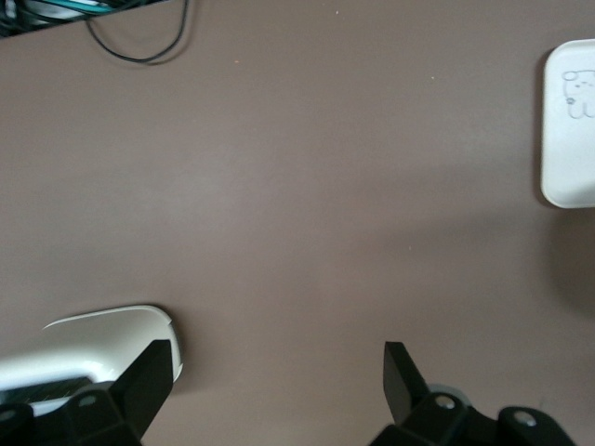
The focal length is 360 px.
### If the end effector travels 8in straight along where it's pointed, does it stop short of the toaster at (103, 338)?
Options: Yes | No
Yes

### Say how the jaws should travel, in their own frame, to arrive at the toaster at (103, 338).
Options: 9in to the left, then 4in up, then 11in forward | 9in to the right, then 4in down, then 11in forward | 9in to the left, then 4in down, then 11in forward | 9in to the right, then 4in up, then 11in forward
9in to the left, then 4in down, then 11in forward

